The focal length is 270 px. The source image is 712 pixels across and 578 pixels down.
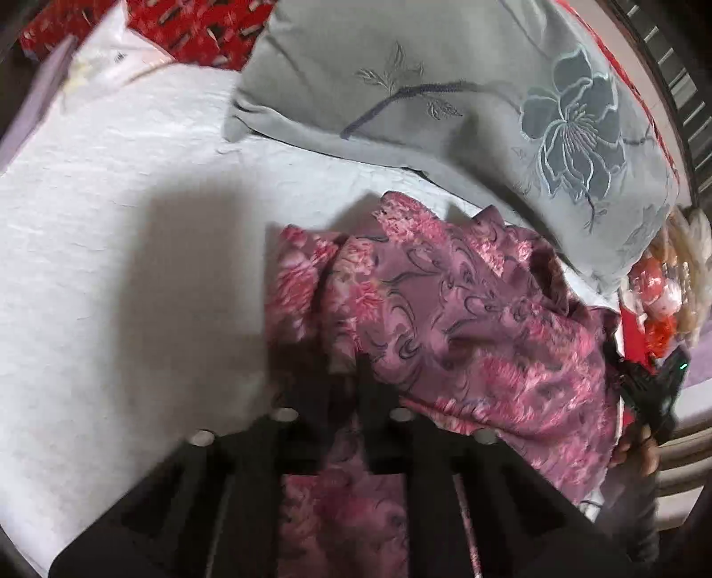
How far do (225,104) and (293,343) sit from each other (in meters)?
0.212

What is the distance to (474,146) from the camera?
174mm

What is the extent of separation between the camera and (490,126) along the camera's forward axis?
155 millimetres

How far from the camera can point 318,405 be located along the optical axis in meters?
0.084

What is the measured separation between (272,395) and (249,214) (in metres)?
0.105

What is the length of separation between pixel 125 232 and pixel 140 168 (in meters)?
0.055

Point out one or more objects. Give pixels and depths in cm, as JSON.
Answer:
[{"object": "white quilted bedspread", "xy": [111, 267], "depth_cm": 11.3}, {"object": "crumpled pink-and-mauve floral satin garment", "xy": [467, 311], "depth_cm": 14.8}]

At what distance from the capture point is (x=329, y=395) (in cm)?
9.0

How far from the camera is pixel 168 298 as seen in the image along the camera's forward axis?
122 mm

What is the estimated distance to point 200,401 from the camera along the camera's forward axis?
11.2cm

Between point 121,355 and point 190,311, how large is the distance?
47 millimetres

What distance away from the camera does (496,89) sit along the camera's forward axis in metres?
0.133

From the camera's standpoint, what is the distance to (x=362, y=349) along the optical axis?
0.382ft

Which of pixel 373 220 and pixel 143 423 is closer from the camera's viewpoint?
pixel 143 423

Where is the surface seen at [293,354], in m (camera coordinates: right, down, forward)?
(-0.023, 0.029, 0.123)

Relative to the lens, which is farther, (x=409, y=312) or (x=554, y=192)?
(x=554, y=192)

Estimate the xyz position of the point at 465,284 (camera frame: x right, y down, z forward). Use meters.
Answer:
(0.073, -0.004, 0.154)
